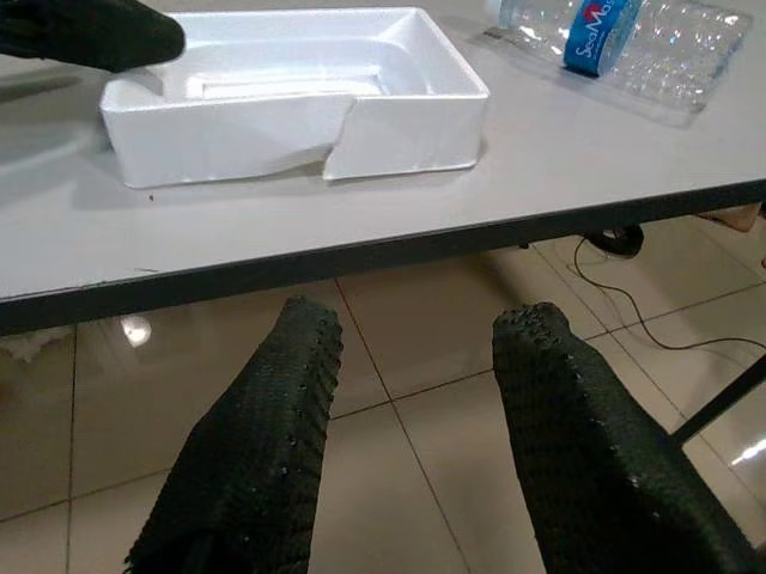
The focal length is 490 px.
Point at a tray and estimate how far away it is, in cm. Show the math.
Location: (301, 97)
Edges: (99, 104), (487, 86)
Size in the image = sqrt((487 - 99)^2 + (104 - 86)^2) = 388 px
Physical size ≈ 15.5 cm
Distance = focal length * physical size / size in the image = 490 * 15.5 / 388 = 19.6 cm
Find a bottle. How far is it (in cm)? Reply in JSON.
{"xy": [622, 41], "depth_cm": 29.3}
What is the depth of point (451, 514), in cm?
80.0
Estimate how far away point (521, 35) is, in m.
0.324
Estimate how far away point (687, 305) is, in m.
1.165
